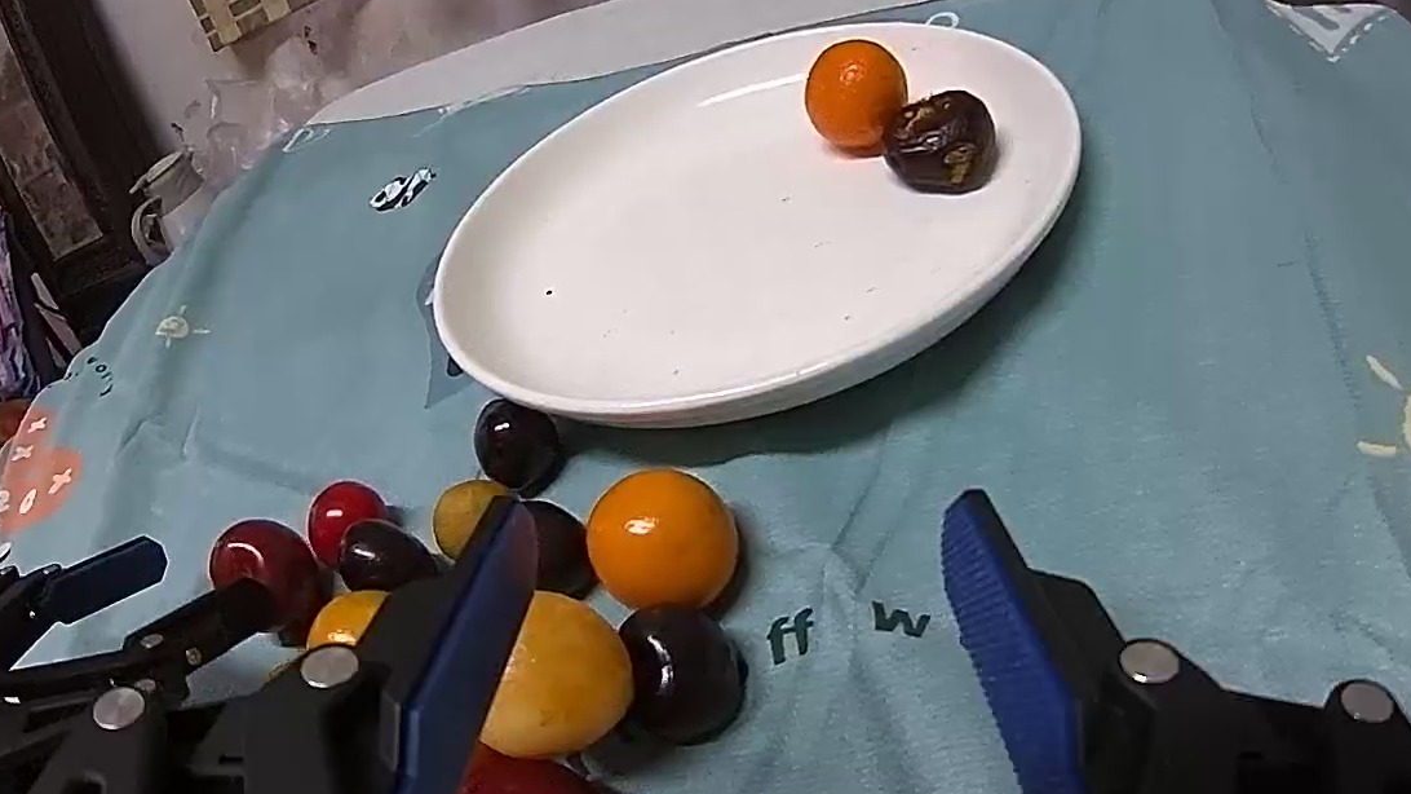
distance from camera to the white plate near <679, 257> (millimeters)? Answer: Estimated at 317 mm.
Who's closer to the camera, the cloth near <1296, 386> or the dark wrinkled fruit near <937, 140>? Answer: Closer: the cloth
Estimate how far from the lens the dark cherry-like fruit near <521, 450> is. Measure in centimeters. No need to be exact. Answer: Around 24 cm.
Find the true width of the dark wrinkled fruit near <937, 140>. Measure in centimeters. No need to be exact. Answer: Best guess: 4 cm.
